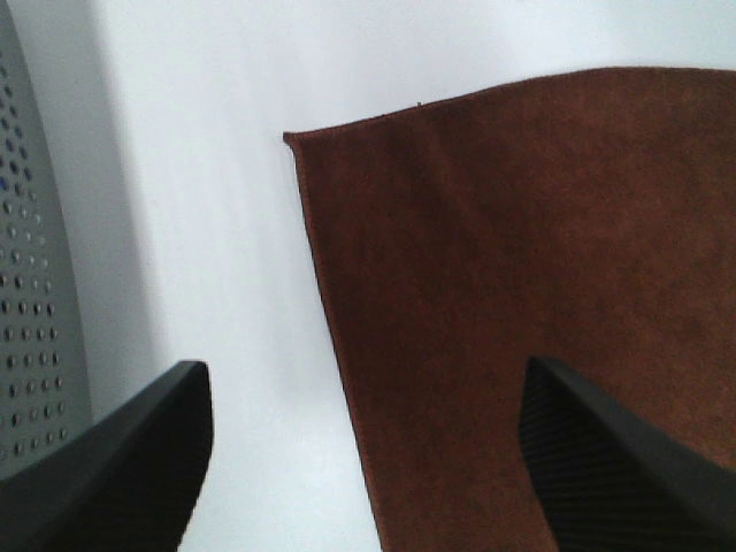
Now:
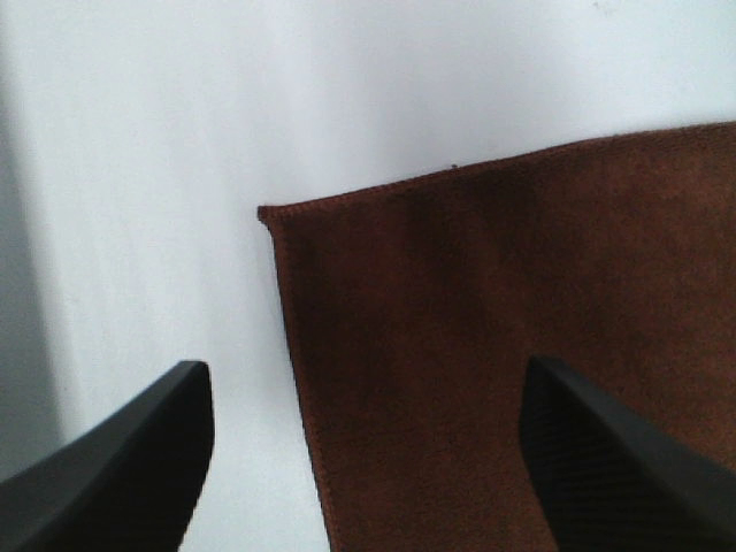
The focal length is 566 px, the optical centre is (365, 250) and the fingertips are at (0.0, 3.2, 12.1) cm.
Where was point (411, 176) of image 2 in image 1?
[389, 111]
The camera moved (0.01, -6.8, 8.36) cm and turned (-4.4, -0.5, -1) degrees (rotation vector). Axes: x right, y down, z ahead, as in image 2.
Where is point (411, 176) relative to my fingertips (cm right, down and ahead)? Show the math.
Same point in image 1: (389, 111)
Lens distortion: small
Without the rotation = (389, 111) rotated by (4.4, 0.5, 1) degrees = (397, 64)
Disparity in y = 64 - 176 = -112 px
Pixels from centre = 64 - 250 = -186 px
Depth = (focal length * move down - pixels from centre * move ahead) / disparity = (566 * (-6.8) - (-186) * 8.36) / (-112) = (-3848.8 - (-1554.96)) / (-112) = -2293.84 / (-112) = 20.5 cm
Right of the camera = (x - centre x) * depth / focal length = (411 - 365) * 20.5 / 566 = 1.7 cm
Down from the camera = (y - centre y) * depth / focal length = (176 - 250) * 20.5 / 566 = -2.7 cm
Offset = (right, down, depth) - fingertips = (1.7, -2.7, 20.5) - (0.0, 3.2, 12.1) = (1.7, -5.9, 8.4) cm
Would closing now pinch that exact spot? no
